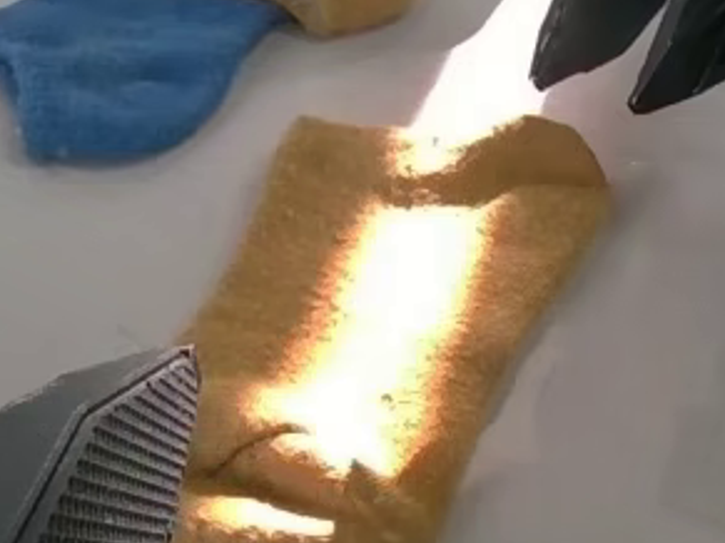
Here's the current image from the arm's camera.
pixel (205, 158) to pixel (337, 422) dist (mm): 116
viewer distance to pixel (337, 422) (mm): 227
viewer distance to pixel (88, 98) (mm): 320
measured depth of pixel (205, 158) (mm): 310
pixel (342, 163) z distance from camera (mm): 292
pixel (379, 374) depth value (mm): 243
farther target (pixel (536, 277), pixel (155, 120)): pixel (155, 120)
